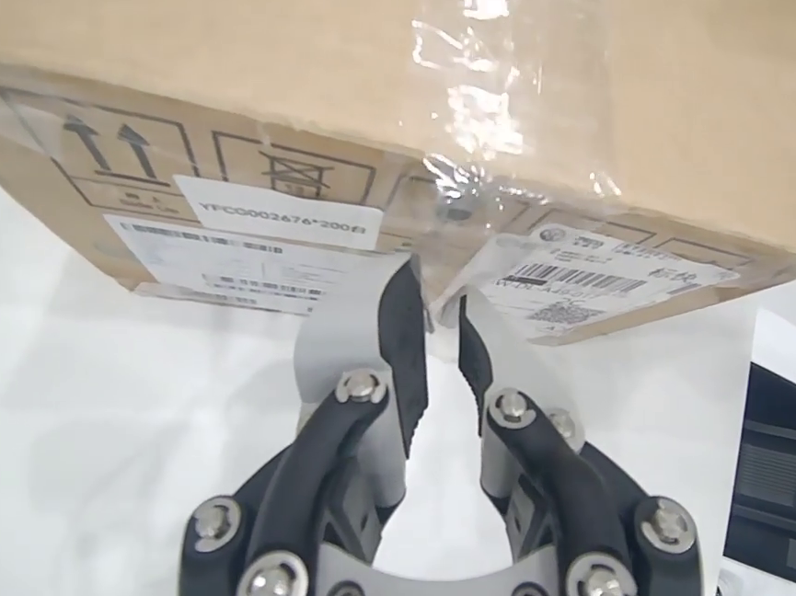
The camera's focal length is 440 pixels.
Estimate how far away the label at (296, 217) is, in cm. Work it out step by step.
Physical size ≈ 5.1 cm
Opposite edges: (187, 199), (378, 232)
Apparent size = √((378 - 187)² + (232 - 199)²) = 194 px
Depth = focal length · physical size / apparent size = 440 · 5.1 / 194 = 11.6 cm
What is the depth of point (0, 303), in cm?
18.9
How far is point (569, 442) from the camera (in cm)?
8.6
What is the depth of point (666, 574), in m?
0.065
